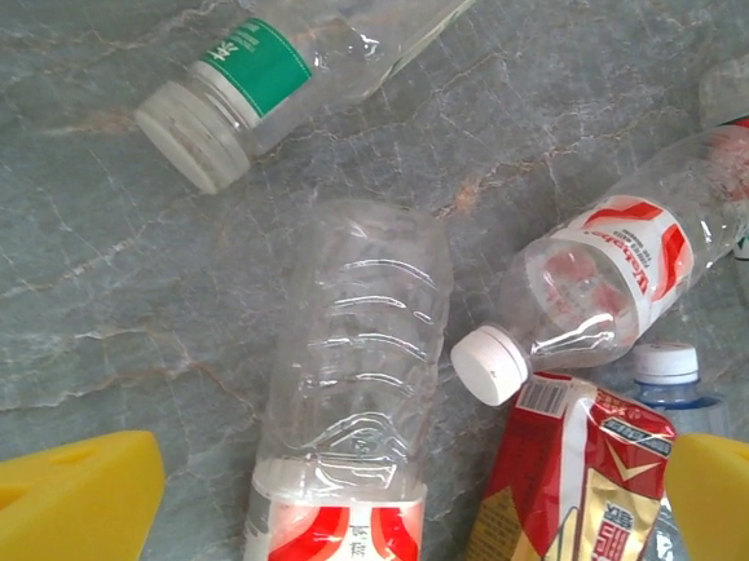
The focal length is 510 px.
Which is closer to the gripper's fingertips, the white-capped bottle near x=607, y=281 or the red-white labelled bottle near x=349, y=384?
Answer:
The red-white labelled bottle
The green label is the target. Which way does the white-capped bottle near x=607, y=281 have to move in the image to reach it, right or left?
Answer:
Left
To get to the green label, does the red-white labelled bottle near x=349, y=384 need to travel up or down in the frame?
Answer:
Up
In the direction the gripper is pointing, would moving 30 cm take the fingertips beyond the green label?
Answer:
Yes
